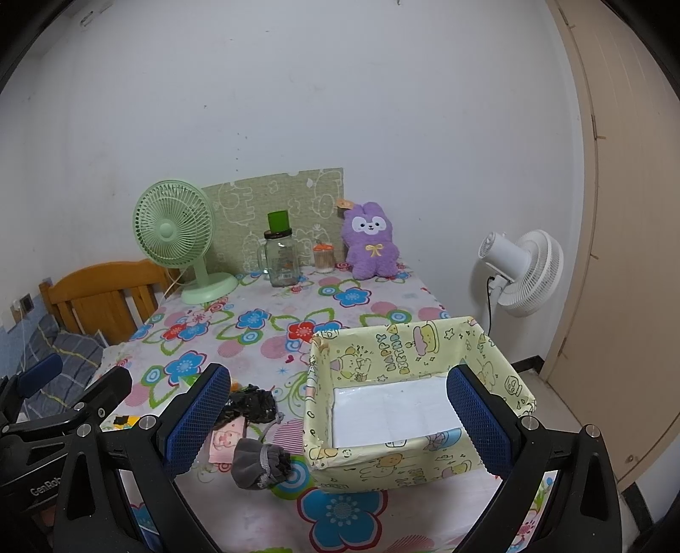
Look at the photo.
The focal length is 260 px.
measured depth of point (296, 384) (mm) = 349
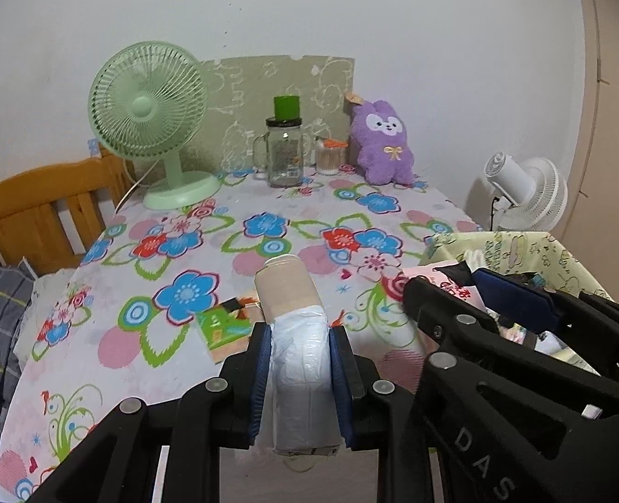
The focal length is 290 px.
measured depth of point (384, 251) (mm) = 391
